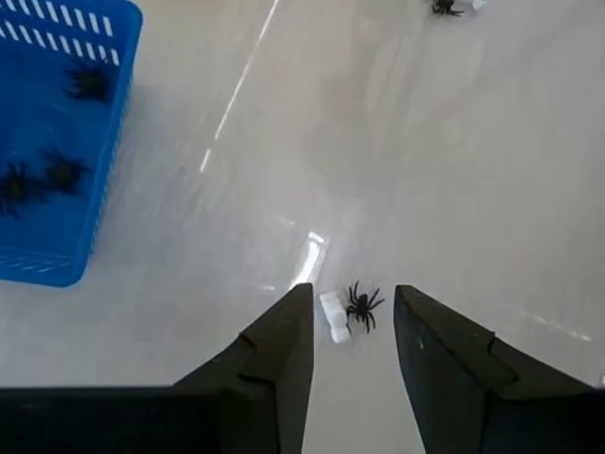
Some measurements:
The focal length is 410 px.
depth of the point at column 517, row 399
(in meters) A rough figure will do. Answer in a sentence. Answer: The point at column 517, row 399 is at a depth of 0.05 m.
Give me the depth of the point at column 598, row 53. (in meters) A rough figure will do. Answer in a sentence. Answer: The distance between the lens and the point at column 598, row 53 is 0.37 m.
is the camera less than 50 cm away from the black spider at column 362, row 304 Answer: yes
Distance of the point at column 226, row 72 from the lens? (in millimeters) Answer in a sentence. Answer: Looking through the camera, the point at column 226, row 72 is about 288 mm away.
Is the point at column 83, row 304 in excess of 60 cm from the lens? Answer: no
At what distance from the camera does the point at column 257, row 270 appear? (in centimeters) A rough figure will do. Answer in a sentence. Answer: The depth of the point at column 257, row 270 is 27 cm.
